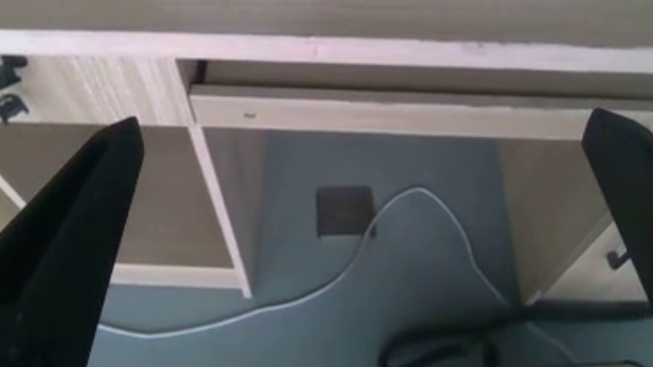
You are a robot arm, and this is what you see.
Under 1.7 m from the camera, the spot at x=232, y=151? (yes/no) Yes.
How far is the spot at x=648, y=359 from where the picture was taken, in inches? 42.4 in.
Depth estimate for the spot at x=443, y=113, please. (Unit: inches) 22.5 in.
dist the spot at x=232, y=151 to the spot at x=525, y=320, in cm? 63.5 cm.
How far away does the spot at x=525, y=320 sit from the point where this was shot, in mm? 1098 mm.
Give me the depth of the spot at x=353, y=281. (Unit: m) 1.125 m.
